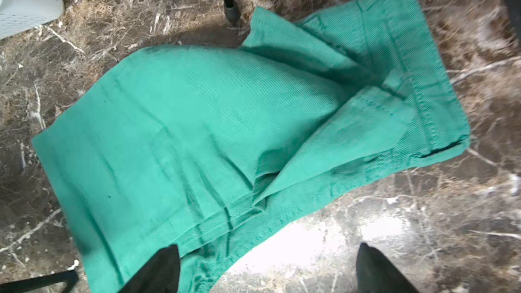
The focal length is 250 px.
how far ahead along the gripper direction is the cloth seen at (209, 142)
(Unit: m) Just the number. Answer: 0.191
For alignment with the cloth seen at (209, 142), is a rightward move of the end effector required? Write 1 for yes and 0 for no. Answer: 0
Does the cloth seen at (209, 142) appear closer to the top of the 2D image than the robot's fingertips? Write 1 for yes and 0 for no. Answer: 1
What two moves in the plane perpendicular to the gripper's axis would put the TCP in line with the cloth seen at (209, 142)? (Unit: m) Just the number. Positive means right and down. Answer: (-0.067, 0.077)
